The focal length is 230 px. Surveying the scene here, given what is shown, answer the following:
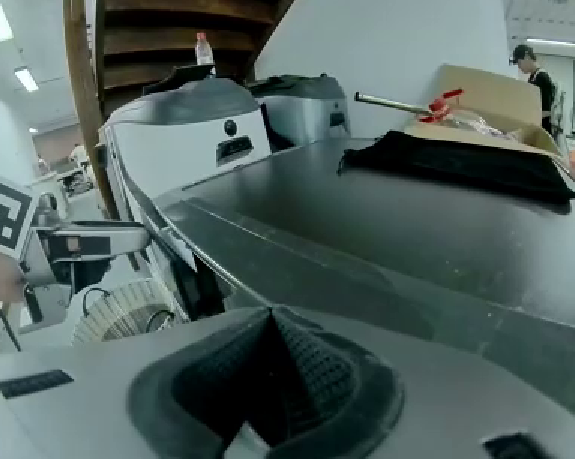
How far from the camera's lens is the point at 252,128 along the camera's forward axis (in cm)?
73.0

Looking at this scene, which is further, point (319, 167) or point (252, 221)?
point (319, 167)

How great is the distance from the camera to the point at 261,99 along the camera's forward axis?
1.089m

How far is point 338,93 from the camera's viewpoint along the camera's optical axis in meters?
1.091

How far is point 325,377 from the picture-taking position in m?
0.081

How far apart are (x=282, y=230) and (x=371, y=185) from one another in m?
0.147

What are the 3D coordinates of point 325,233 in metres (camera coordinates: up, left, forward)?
(-0.004, -0.033, 0.198)

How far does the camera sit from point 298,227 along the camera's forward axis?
0.697ft

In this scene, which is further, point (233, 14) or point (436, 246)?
point (233, 14)

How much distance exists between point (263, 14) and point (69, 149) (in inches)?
256.13

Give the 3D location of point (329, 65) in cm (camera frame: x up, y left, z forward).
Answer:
(109.2, -29.7, 126.9)

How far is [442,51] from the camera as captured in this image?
0.865m

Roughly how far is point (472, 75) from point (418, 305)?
1.385 meters

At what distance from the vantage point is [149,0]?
2.207 feet

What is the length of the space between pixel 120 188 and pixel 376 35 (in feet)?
5.084

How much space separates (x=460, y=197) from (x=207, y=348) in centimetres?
27.5

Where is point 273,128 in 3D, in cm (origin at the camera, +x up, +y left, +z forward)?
(54.7, 7.1, 114.3)

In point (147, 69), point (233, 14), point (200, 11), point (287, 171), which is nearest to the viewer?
point (287, 171)

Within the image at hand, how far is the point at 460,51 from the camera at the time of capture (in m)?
0.812

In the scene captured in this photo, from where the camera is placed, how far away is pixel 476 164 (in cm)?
28.1

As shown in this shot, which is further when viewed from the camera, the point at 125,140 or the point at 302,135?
the point at 302,135

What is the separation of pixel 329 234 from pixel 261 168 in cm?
26.6

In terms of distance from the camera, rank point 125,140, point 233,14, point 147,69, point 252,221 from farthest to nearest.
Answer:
point 147,69 > point 233,14 > point 125,140 > point 252,221
